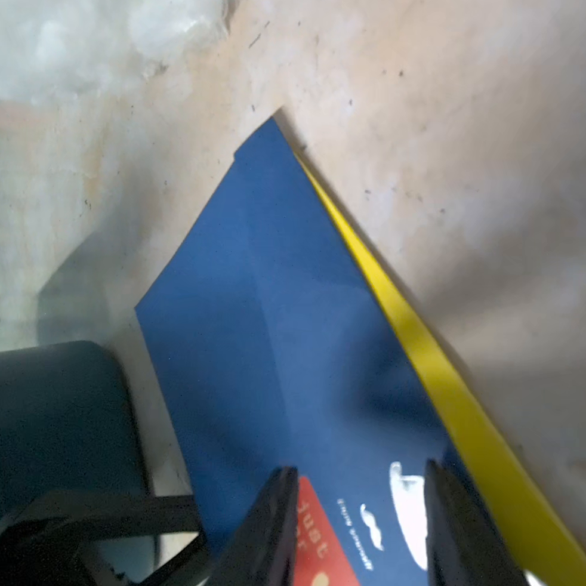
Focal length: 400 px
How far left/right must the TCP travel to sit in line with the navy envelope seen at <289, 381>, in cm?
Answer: Left: 1.9 centimeters
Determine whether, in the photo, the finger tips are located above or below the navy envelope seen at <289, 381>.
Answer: Below
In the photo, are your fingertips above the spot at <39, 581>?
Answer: Yes
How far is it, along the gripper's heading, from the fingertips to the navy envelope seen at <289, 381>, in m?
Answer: About 0.034 meters
